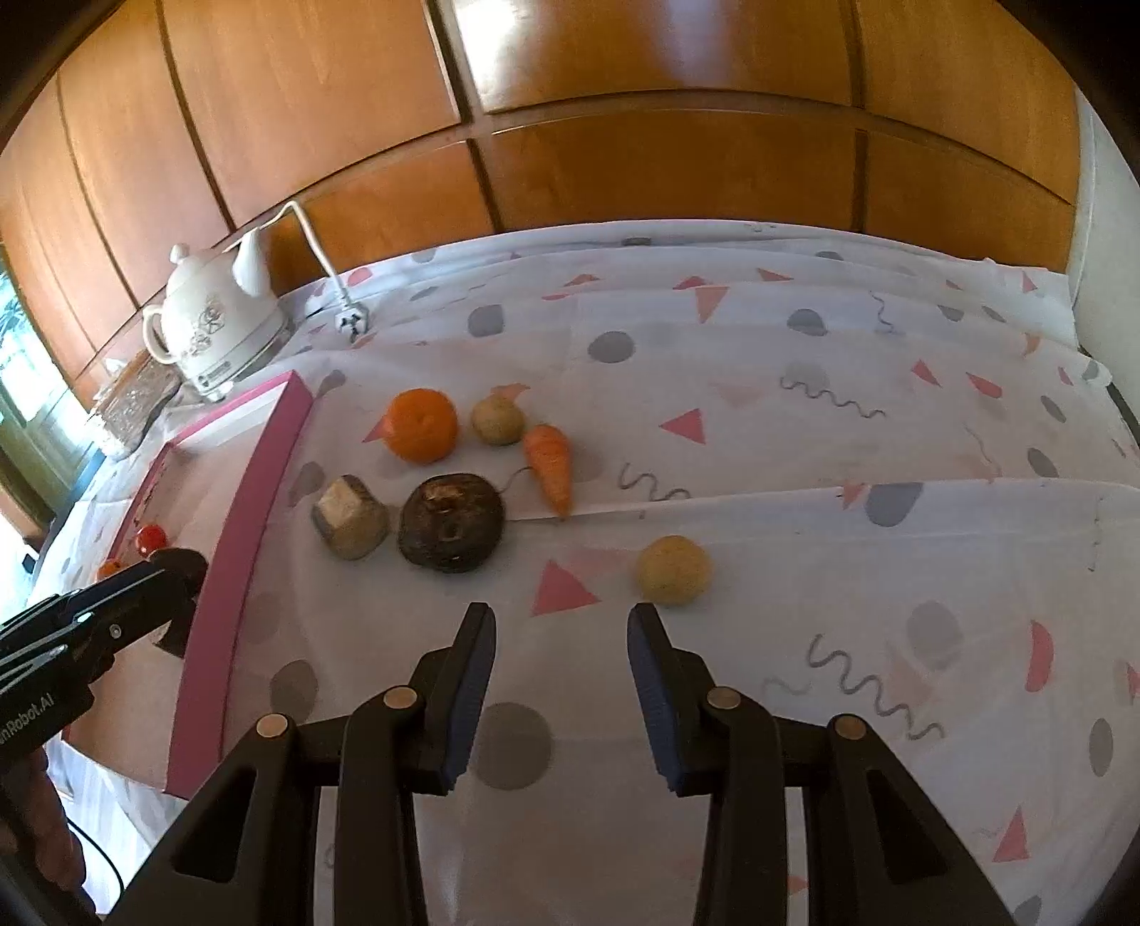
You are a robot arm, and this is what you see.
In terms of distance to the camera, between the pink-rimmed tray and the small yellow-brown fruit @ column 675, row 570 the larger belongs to the pink-rimmed tray.
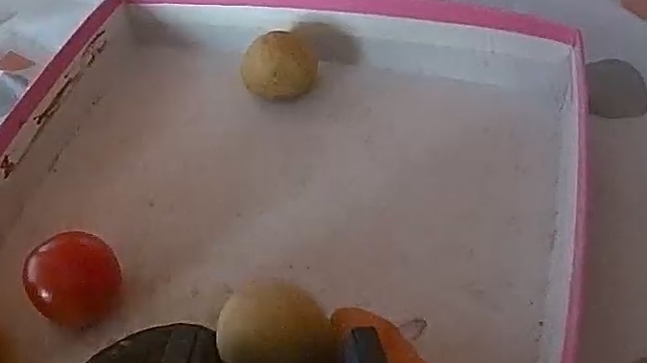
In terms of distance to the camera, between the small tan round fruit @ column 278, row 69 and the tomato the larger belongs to the small tan round fruit.
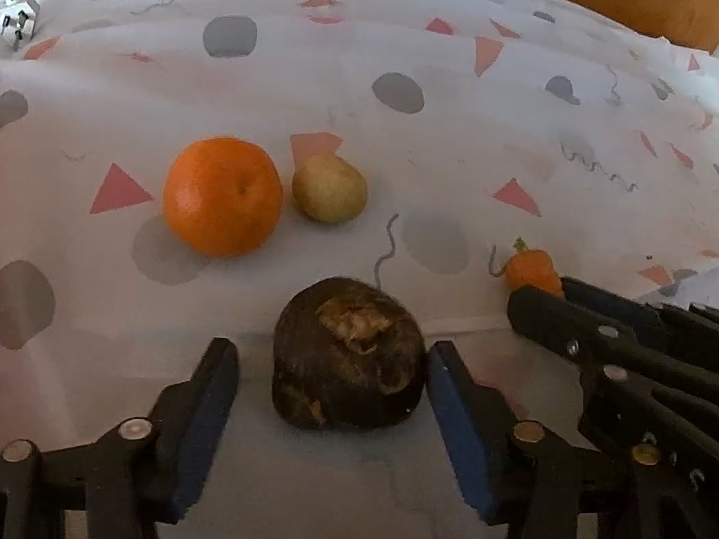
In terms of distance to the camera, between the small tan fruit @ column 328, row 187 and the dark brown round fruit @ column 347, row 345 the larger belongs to the small tan fruit.
